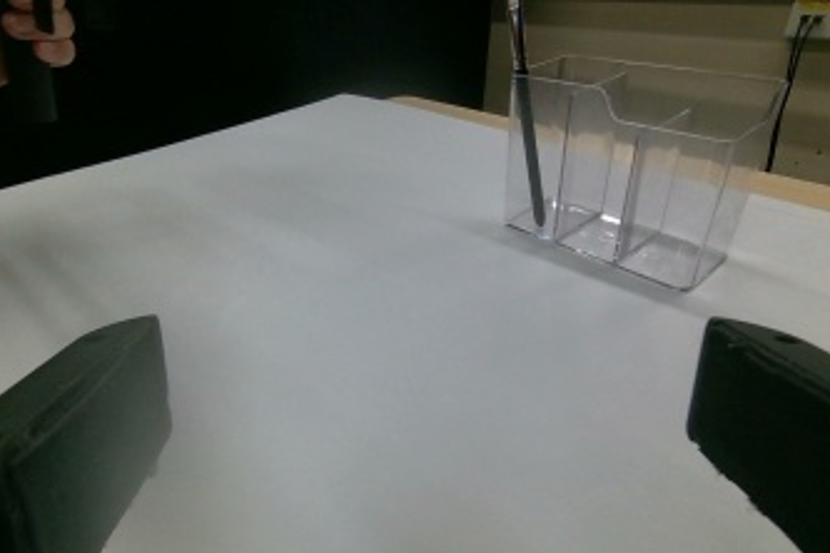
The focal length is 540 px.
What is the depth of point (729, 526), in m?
0.184
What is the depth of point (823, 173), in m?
1.234
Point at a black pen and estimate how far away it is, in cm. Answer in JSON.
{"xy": [519, 53], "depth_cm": 31.3}
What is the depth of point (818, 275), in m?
0.299
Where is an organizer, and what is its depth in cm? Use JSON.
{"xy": [636, 155], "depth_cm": 27.9}
